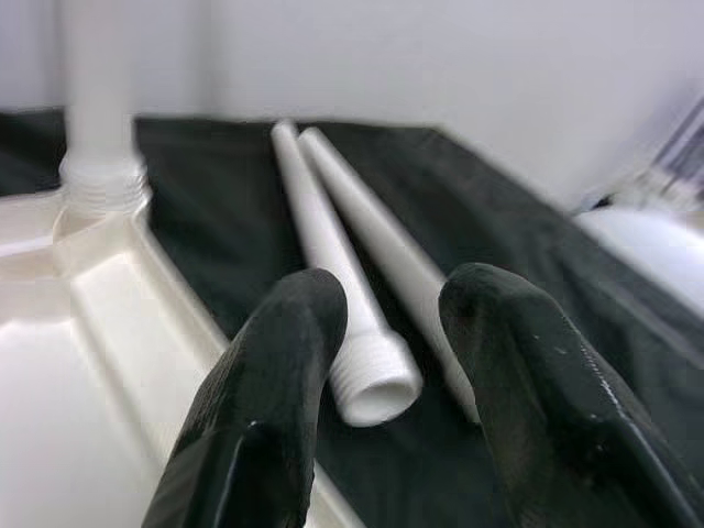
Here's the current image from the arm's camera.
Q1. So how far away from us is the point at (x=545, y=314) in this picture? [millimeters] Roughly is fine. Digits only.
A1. 70

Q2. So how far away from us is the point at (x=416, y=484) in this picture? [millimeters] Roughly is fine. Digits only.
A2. 223

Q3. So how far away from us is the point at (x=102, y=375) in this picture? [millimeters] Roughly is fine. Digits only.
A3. 220

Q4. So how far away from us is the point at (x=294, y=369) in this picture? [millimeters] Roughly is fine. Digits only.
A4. 63

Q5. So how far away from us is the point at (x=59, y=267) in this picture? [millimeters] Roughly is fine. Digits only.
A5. 247

